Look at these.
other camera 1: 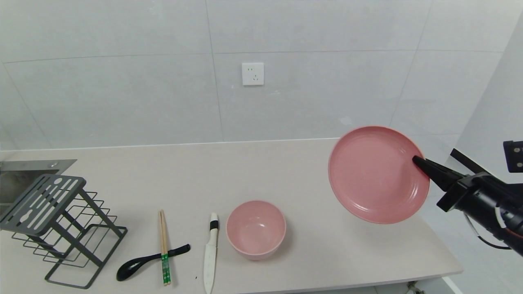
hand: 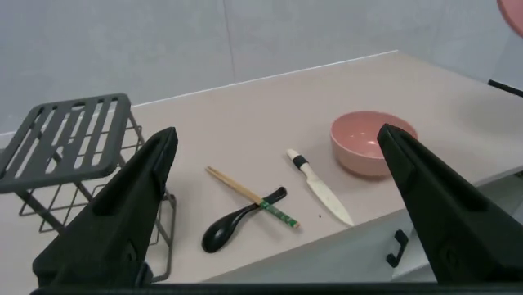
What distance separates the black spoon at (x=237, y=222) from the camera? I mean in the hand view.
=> 15.7 inches.
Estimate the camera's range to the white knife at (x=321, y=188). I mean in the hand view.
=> 17.9 inches.
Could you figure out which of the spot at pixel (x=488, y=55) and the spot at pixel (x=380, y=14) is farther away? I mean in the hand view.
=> The spot at pixel (x=488, y=55).
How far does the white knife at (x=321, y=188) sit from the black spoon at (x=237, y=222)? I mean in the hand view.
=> 6.1 inches.
